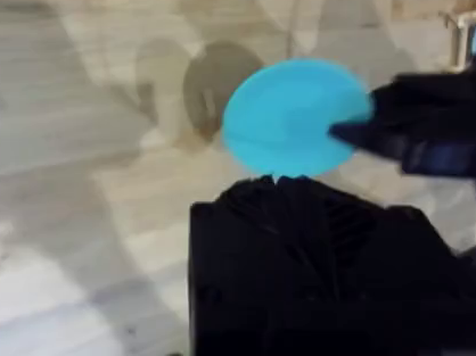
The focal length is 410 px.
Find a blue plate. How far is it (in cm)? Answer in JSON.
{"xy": [303, 94], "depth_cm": 31.7}
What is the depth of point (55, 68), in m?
0.342
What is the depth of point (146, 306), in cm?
44.3
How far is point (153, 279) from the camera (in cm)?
43.7
